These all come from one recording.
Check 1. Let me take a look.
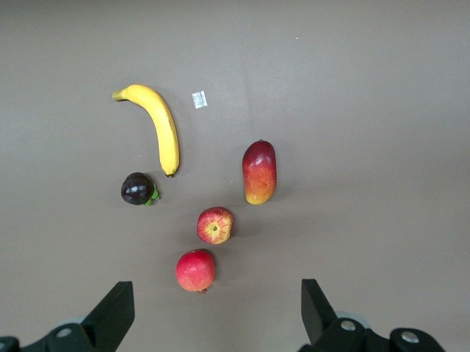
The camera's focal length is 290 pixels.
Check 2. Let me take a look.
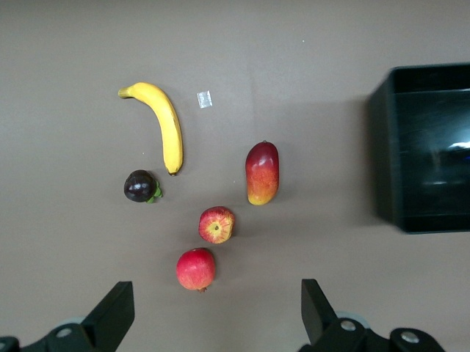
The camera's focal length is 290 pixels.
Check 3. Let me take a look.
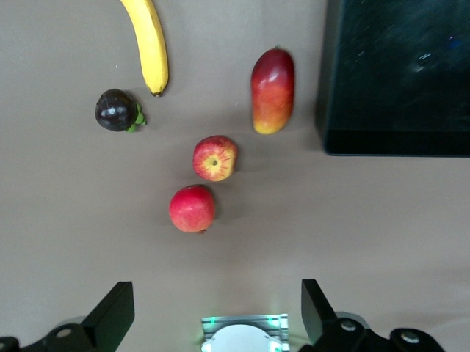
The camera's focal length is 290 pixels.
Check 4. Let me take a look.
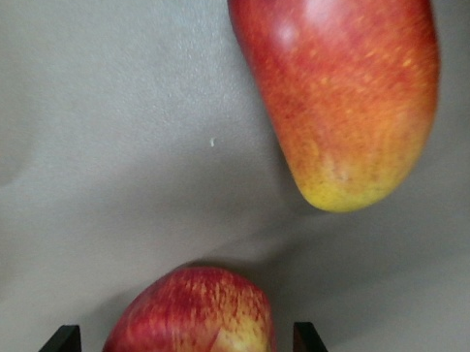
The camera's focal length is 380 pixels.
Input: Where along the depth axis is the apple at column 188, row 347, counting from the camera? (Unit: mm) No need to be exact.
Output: 123 millimetres.
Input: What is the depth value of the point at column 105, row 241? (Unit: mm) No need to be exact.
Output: 174 millimetres.
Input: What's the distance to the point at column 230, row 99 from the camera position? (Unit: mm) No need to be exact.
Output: 166 millimetres.
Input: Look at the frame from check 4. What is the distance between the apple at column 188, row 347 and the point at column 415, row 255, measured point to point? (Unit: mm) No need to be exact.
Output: 116 millimetres.
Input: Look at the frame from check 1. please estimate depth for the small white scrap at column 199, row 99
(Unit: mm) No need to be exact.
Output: 543 millimetres.
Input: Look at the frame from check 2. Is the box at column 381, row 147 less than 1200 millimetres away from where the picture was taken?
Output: Yep.
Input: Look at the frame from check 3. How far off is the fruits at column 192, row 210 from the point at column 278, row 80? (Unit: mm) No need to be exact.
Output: 238 millimetres.
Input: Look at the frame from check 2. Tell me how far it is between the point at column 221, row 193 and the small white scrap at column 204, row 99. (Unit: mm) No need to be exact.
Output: 187 millimetres.
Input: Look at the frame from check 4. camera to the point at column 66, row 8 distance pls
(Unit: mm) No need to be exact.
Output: 158 millimetres.
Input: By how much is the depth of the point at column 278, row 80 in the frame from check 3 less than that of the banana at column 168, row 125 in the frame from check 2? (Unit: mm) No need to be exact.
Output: 151 millimetres.
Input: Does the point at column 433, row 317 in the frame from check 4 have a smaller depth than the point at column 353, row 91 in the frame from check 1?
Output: Yep.
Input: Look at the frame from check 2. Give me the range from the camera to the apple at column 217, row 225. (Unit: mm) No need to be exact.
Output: 531 millimetres.
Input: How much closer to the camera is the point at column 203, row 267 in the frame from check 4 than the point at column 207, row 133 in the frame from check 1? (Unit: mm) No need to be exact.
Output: 391 millimetres.
